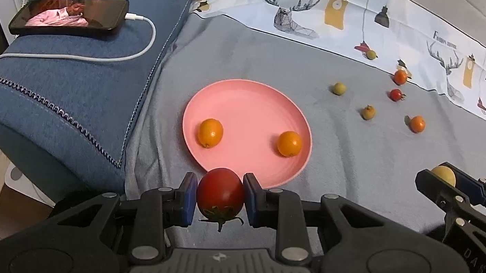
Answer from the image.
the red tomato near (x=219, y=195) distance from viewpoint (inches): 5.2
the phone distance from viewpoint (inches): 10.3
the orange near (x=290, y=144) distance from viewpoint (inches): 14.5
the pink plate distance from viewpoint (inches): 16.6
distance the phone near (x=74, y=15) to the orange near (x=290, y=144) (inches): 13.6
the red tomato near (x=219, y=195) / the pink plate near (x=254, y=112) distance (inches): 11.7
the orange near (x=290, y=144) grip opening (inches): 1.5
